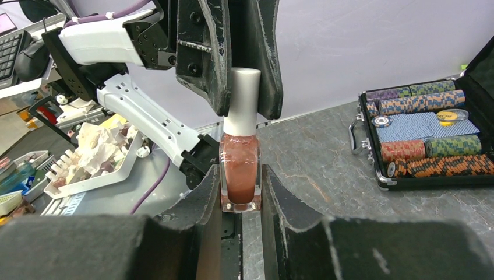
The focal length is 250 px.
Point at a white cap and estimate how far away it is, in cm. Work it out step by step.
Position in the image: (240, 121)
Edge pixels: (239, 135), (244, 68)
Size in pixels = sqrt((244 - 239)^2 + (135 - 68)^2) = 67 px
True size: about 3.1 cm
Depth = focal length * true size / size in pixels = 250 * 3.1 / 67 = 11.6 cm
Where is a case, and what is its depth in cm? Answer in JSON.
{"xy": [474, 81], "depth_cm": 53.0}
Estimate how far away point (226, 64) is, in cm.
10.5
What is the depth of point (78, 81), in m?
0.415
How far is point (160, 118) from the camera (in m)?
0.452
